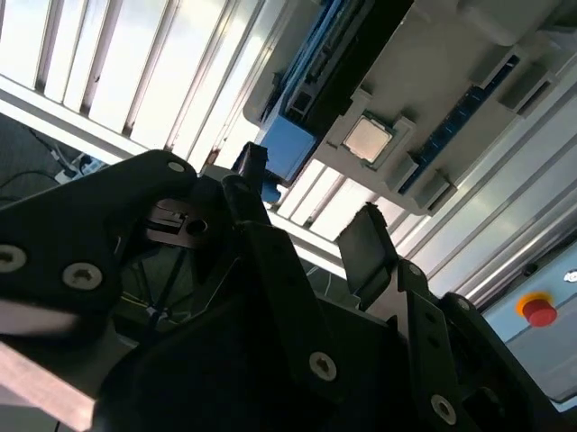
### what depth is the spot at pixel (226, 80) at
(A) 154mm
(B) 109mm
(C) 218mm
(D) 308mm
(D)

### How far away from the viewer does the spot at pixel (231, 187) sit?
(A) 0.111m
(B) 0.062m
(A)

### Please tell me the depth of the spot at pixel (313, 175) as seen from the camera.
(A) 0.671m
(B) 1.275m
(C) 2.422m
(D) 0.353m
(D)

